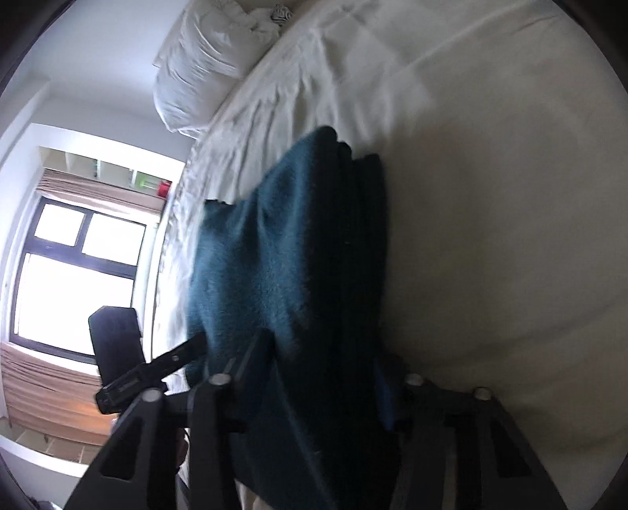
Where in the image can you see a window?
[75,275]

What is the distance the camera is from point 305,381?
95 millimetres

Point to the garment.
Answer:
[282,255]

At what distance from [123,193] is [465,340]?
2.888 meters

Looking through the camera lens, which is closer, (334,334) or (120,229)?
(334,334)

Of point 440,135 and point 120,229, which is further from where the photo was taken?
point 120,229

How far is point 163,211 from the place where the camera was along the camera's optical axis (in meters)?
2.178

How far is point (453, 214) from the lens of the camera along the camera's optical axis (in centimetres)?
9.2

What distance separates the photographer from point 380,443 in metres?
0.088

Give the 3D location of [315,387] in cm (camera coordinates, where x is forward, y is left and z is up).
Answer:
(9.4, 0.0, -4.9)

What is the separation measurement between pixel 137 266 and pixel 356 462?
2.805m

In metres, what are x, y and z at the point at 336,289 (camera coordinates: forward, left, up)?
(0.108, -0.009, -0.008)

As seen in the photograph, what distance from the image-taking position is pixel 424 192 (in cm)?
10.6

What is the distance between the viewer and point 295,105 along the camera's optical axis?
251mm

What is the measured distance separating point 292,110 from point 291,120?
0.086ft

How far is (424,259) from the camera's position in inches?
3.96

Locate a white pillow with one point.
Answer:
(203, 62)

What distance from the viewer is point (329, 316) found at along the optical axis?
10.3 cm

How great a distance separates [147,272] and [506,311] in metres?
2.771

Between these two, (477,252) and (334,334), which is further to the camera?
(334,334)
